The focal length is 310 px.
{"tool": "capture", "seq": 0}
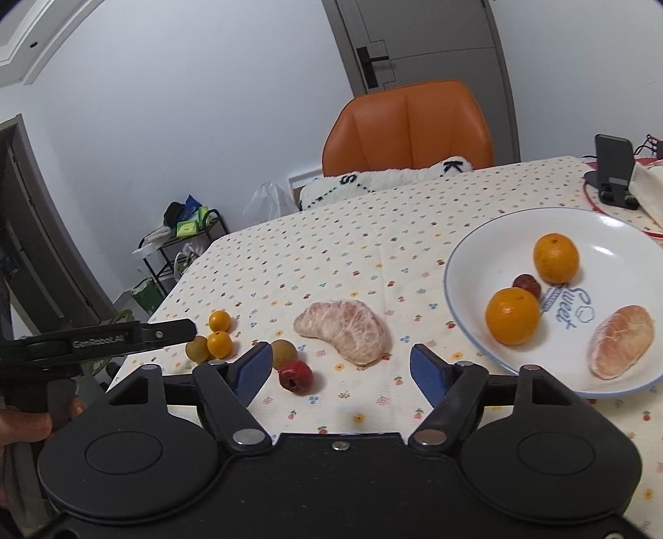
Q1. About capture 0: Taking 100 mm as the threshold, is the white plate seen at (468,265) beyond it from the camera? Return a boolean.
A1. True

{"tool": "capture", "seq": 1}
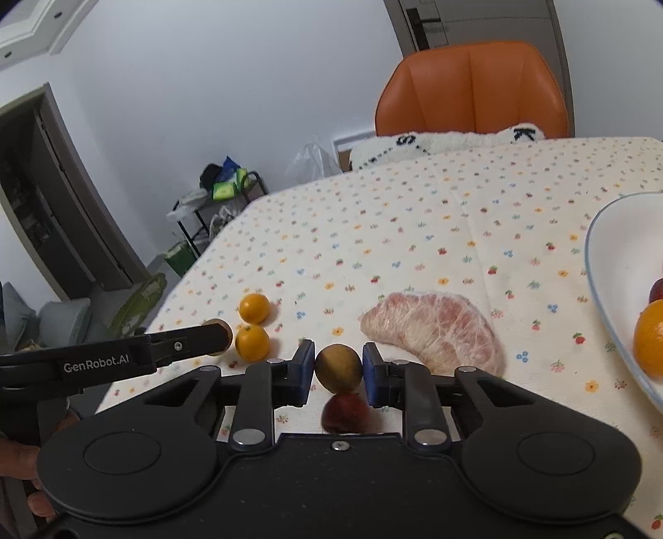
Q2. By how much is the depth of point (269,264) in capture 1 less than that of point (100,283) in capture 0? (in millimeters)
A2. 1822 mm

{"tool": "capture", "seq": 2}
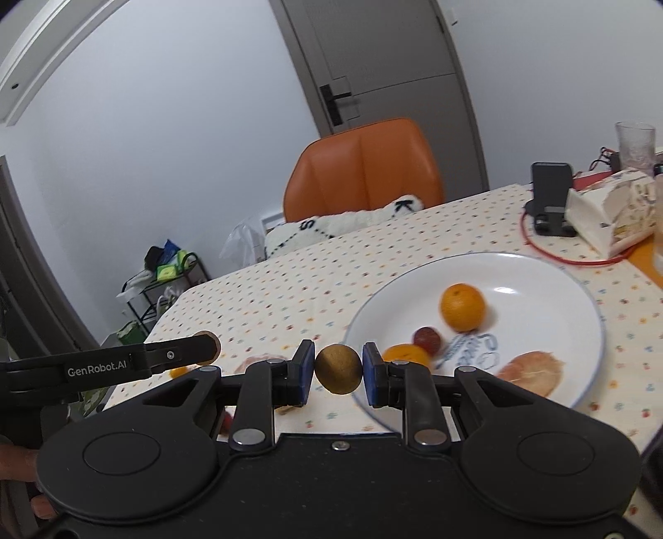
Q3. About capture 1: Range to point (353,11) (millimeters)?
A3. 1127 mm

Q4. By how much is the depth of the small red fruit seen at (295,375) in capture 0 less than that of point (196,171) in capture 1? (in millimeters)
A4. 1671 mm

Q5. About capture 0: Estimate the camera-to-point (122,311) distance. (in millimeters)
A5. 2213 mm

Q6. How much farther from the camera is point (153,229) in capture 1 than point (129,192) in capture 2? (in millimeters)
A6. 603 mm

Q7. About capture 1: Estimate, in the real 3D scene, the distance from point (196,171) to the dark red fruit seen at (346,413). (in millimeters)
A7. 2164 mm

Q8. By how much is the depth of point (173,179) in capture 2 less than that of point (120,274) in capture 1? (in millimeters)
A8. 657 mm

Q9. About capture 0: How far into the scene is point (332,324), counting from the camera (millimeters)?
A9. 255 mm

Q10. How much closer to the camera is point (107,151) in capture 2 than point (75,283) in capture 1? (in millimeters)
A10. 903 mm

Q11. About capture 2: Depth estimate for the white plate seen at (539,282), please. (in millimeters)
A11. 240 mm

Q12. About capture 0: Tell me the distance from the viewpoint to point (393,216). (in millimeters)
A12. 422 mm

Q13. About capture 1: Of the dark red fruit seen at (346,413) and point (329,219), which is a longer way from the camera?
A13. Point (329,219)

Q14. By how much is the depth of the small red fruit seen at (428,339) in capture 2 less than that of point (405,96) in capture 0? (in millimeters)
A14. 509 mm

